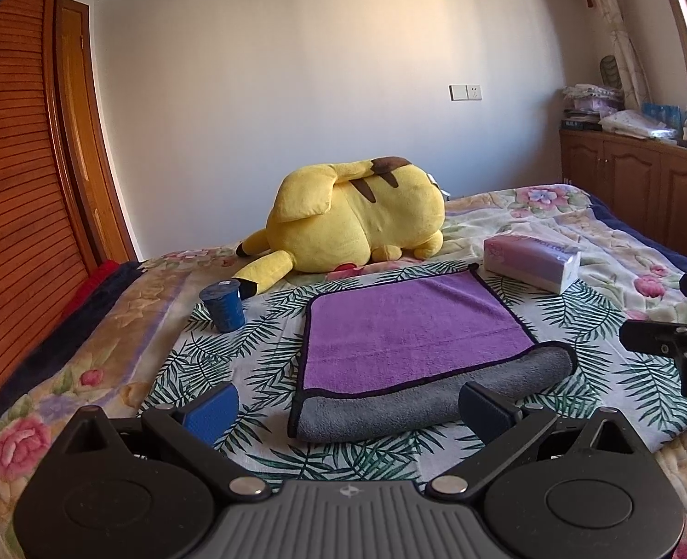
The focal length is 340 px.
Give me the direct distance from the surface at (428, 102) to the surface at (418, 163). -> 13 inches
Find the grey roll and give the pixel. Write 'N/A' for anything that's not in the picture. -> (421, 408)
Can you estimate how far the surface at (434, 462) is from the surface at (122, 416)? -> 16 inches
Can you see the yellow plush toy? -> Yes
Where in the image can you see a tissue pack? Write 'N/A' for anything that's not in the picture. -> (532, 261)
Depth-wise, the surface at (295, 111) or the blue cup: which comes first? Write 'N/A' for anything that's not in the picture. -> The blue cup
